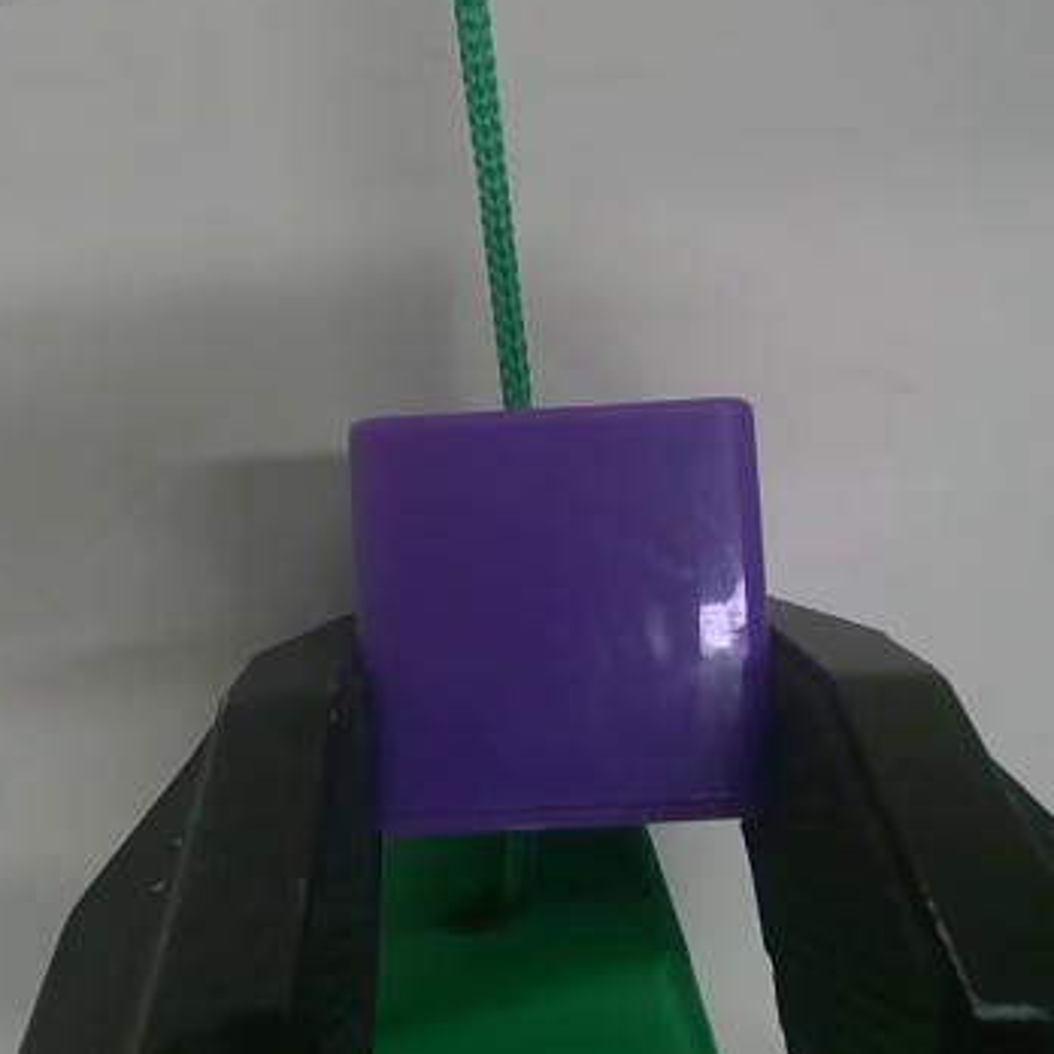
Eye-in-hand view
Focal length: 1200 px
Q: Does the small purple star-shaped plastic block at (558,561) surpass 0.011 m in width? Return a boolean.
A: True
